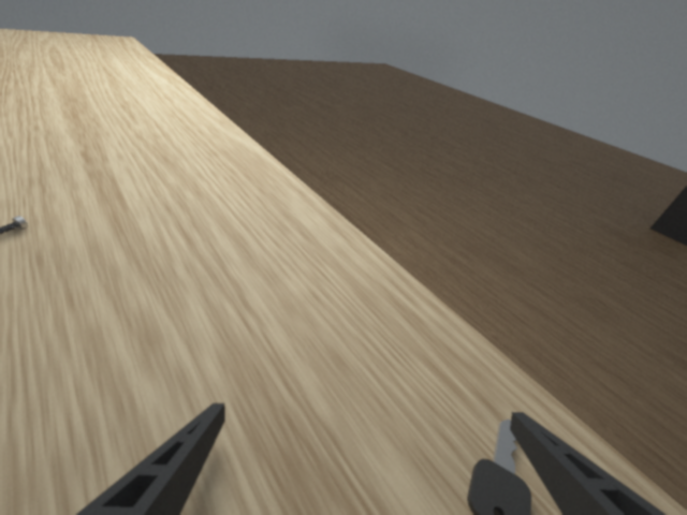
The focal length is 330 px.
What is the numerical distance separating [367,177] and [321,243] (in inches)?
71.38

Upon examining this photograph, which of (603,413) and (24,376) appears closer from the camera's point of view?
(24,376)

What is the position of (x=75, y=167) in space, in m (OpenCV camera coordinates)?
(-0.206, -0.069, 0.257)

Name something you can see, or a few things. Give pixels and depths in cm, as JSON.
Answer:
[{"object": "key", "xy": [499, 481], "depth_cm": 12.4}]

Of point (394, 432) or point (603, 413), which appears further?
point (603, 413)

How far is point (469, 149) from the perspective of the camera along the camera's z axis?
2655 millimetres

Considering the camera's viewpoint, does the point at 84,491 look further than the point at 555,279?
No

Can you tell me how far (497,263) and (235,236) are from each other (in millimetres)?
1467

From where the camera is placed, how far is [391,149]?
7.863ft

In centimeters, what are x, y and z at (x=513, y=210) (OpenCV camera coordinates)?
(97.3, -26.7, 191.4)

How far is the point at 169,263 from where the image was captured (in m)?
0.192

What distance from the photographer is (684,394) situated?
1064 millimetres

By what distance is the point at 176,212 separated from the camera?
0.231 m

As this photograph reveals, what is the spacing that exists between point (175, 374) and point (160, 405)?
0.043ft

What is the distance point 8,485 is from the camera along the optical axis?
0.345ft

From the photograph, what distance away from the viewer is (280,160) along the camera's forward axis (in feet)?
6.507

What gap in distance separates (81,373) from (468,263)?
146.3 cm

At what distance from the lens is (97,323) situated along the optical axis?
155 mm
